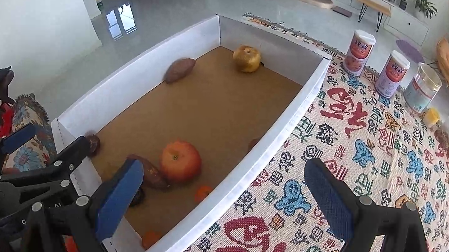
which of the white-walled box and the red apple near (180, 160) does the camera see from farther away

white-walled box

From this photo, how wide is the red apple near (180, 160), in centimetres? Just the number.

6.0

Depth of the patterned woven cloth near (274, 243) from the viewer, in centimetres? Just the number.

21.9

